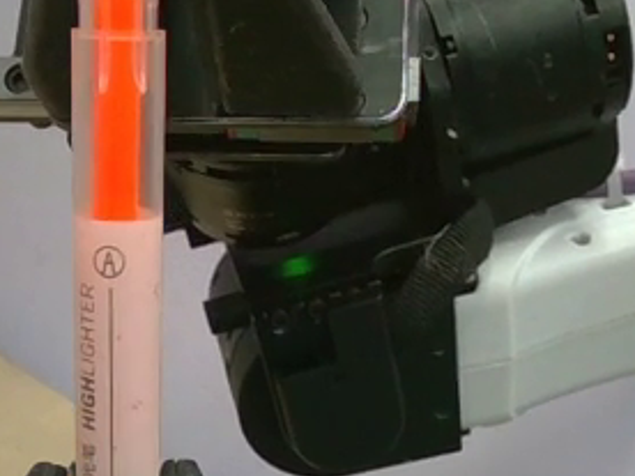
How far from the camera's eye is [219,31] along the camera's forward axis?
136 mm

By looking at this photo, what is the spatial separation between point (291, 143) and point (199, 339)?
587 mm

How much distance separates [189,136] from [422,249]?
4.56 inches

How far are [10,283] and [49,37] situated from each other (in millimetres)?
669

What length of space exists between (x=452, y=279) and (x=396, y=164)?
3.4 cm

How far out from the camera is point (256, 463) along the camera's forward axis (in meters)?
0.761

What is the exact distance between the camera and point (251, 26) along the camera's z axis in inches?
5.35

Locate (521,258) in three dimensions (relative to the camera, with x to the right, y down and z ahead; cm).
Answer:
(5.5, 0.6, 28.6)

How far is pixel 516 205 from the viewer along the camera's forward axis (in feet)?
0.926

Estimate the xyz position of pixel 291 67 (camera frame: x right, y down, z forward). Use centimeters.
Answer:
(-0.5, -2.4, 14.6)

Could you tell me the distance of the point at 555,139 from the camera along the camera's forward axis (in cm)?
27.3

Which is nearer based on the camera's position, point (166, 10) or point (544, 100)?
point (166, 10)

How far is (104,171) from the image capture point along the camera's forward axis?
3.98 inches

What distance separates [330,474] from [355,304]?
2.06 inches

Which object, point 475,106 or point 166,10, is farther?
point 475,106

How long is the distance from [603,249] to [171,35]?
0.185 metres

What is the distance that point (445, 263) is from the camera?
272mm

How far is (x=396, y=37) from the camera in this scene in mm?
166

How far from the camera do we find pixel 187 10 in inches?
5.26

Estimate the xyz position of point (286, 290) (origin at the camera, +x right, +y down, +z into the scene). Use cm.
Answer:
(-0.9, 1.5, 27.0)
